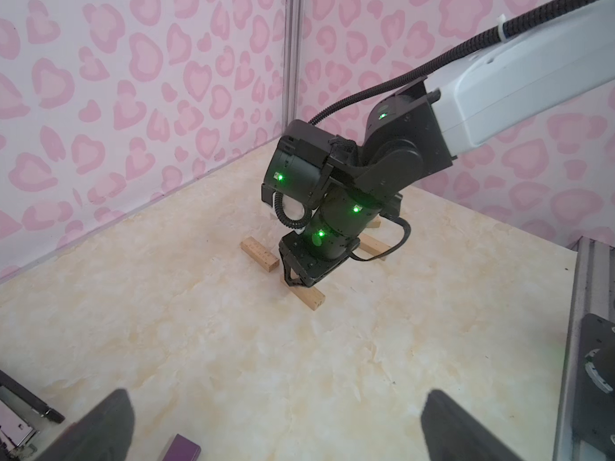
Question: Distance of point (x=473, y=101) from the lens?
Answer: About 23.6 centimeters.

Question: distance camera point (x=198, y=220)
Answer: The depth is 57.9 centimeters.

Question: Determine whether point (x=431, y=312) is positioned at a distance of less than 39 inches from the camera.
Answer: Yes

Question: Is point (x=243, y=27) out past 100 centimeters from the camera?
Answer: No

